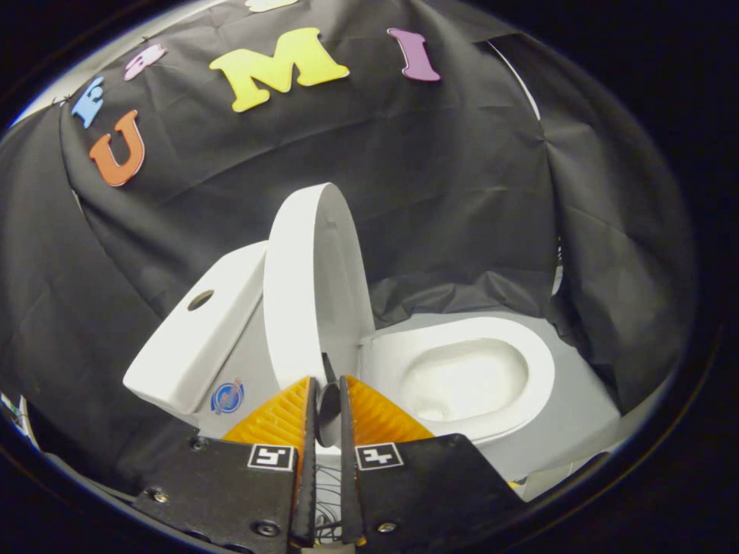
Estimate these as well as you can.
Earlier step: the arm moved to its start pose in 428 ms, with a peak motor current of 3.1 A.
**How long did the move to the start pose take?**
The move to the start pose took 428 ms.

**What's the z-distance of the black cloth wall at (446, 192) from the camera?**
About 85.7 cm.

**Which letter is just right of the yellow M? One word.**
I

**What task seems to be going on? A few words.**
Raising or lowering a toilet lid

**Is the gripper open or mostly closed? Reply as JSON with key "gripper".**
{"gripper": "mostly closed"}

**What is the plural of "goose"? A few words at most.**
Geese

